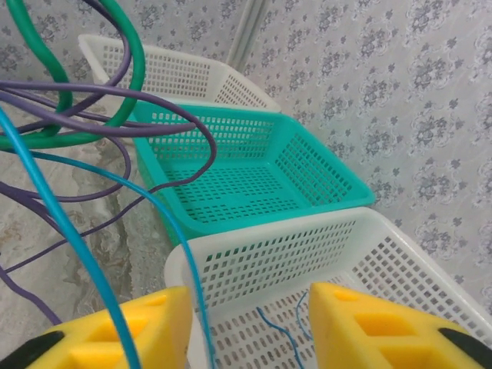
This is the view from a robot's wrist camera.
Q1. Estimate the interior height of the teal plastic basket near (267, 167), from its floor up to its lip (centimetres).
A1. 10 cm.

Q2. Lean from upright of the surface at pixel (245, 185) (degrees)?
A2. 90°.

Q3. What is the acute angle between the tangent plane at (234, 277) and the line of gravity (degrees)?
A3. 15°.

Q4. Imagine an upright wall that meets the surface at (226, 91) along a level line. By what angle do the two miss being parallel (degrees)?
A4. 13°.

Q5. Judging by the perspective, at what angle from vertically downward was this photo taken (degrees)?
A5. 56°.

